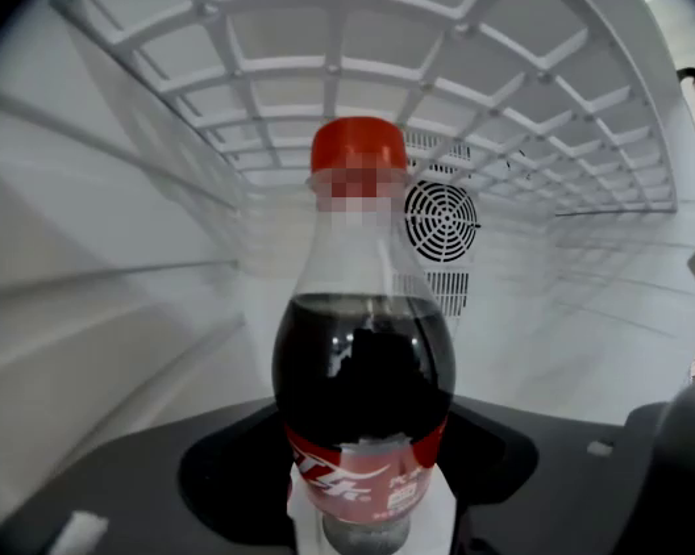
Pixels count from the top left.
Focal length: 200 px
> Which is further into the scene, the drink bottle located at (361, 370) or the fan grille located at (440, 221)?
fan grille
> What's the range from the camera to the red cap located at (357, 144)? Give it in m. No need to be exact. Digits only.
0.08
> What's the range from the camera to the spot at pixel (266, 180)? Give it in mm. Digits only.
148
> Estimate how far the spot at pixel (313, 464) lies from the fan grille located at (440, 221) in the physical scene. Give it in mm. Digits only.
198
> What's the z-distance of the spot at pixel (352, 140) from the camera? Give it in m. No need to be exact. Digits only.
0.08
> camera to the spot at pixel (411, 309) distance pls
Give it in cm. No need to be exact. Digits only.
8
